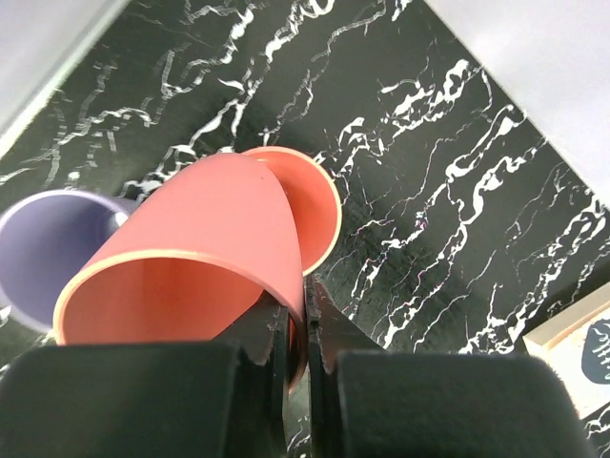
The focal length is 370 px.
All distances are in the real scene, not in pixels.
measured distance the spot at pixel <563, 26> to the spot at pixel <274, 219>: 12.2 inches
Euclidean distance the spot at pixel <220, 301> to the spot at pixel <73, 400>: 5.2 inches
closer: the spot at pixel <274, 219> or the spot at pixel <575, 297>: the spot at pixel <274, 219>
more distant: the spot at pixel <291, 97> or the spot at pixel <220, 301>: the spot at pixel <291, 97>
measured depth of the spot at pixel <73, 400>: 1.2 inches
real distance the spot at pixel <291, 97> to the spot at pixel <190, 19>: 4.3 inches
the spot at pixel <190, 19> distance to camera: 12.8 inches
